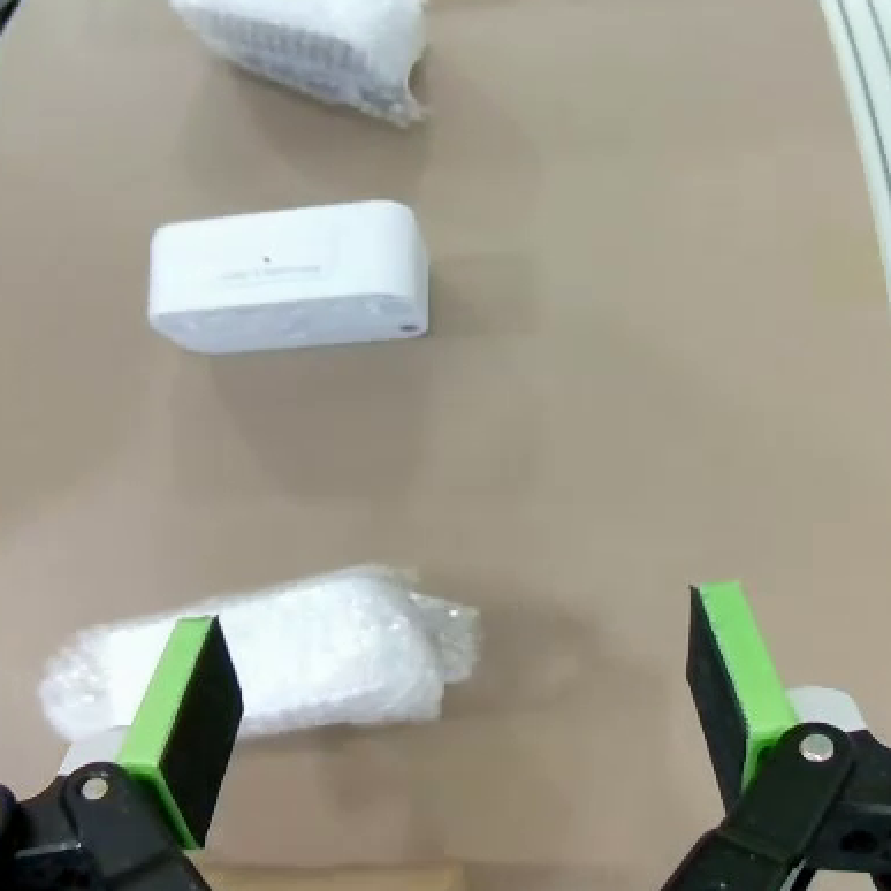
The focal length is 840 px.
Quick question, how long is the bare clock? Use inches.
about 5.4 inches
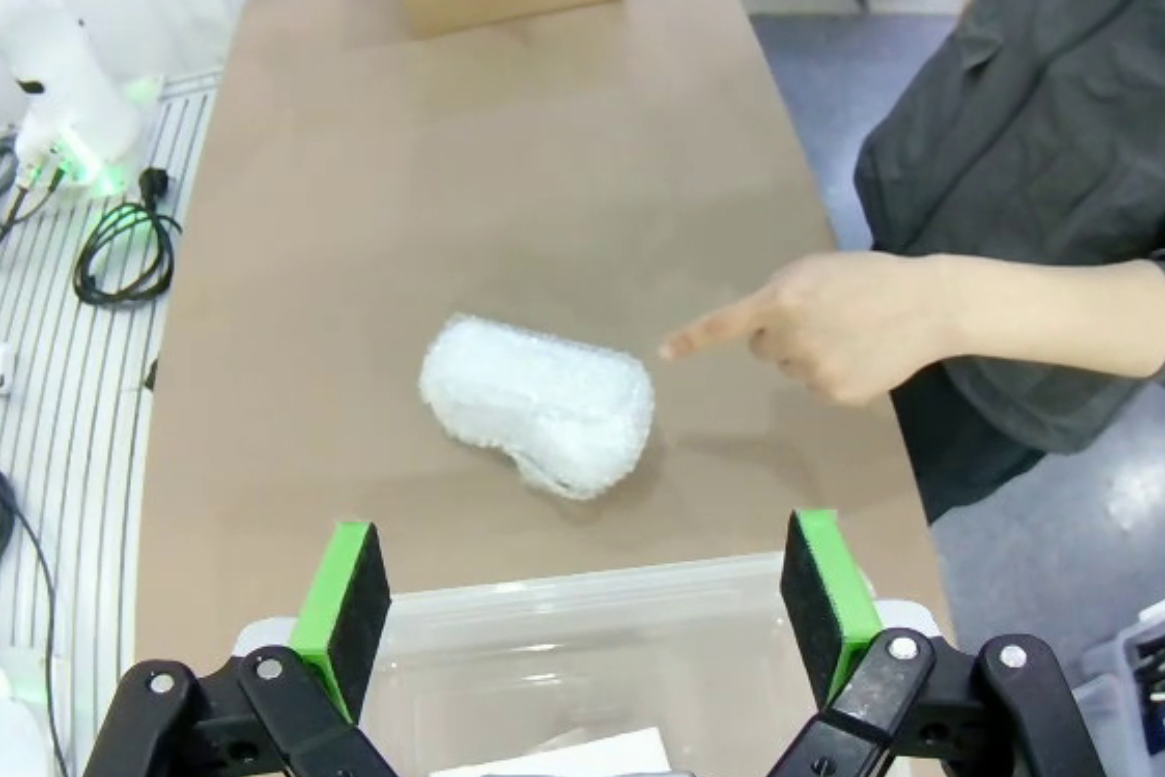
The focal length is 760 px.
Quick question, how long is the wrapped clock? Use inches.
about 6.1 inches
